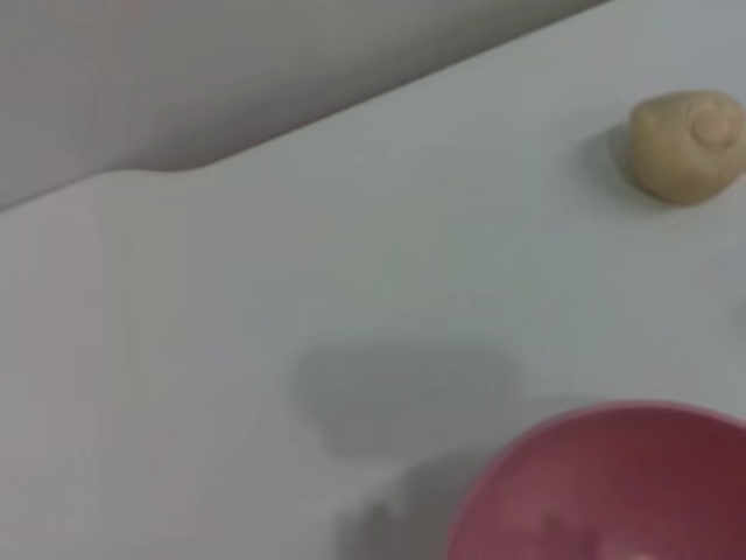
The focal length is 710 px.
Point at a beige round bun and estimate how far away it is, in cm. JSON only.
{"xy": [688, 137], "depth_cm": 33.9}
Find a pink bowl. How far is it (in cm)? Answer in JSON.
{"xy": [620, 481], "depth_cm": 26.3}
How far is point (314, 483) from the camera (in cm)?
30.3
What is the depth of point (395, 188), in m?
0.379
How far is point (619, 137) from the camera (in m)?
0.383
